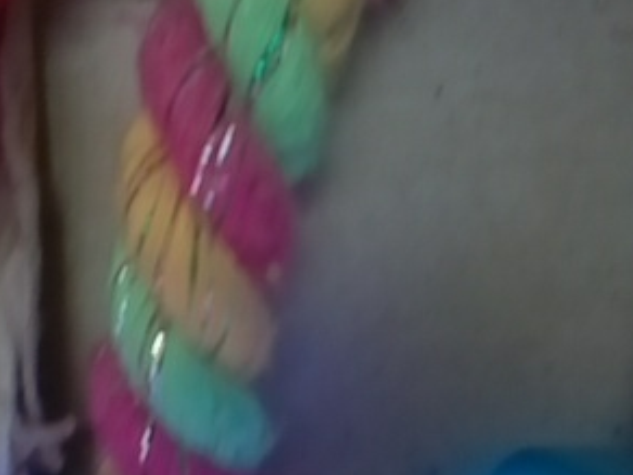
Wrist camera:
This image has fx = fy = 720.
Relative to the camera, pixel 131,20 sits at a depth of 6.9 centimetres.
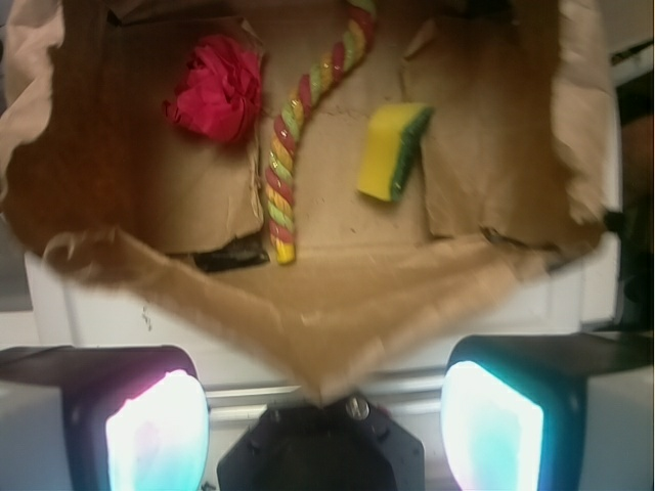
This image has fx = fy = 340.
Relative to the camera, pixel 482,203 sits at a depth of 23.5 centimetres.
